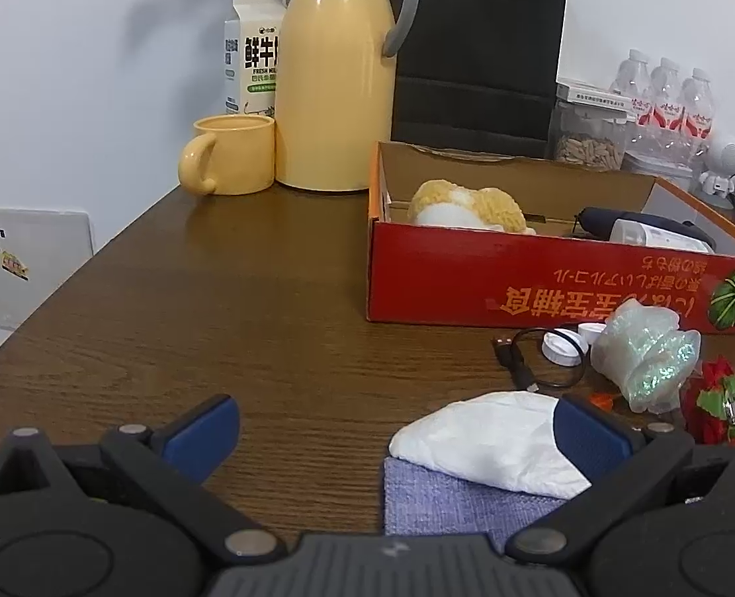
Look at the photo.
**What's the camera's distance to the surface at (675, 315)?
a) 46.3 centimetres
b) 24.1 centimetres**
b

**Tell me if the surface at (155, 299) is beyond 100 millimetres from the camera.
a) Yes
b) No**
a

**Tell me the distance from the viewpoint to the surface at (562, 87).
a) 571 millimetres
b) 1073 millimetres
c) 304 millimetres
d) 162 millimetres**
a

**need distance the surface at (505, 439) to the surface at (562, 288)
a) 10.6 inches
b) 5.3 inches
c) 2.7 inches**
b

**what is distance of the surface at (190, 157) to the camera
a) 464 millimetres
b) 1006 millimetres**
a

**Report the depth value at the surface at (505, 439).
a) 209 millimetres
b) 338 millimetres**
a

